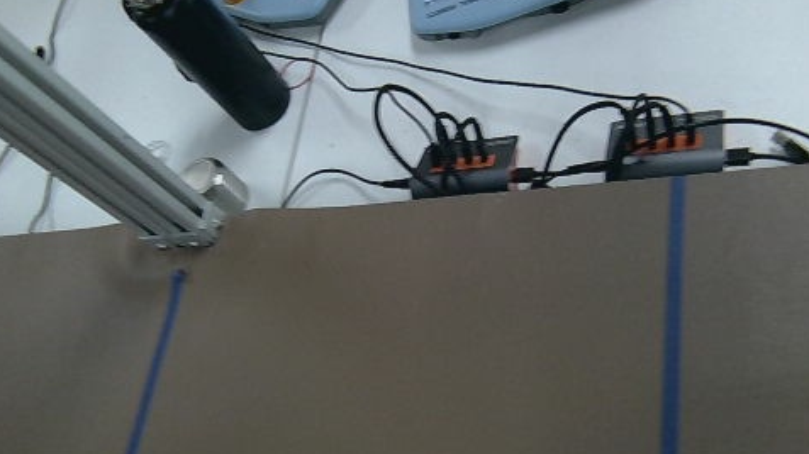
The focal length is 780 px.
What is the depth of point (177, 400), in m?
0.596
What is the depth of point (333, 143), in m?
0.804
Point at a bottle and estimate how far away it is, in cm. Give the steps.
Position in the image: (165, 2)
Edge pixels: (173, 57), (221, 10)
Span in the image = √((221 − 173)² + (57 − 10)²) = 67 px
True span ≈ 6.5 cm
Distance from the camera = focal length × true span ÷ span in the image = 780 × 6.5 ÷ 67 = 75.7 cm
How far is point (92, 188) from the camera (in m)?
0.592
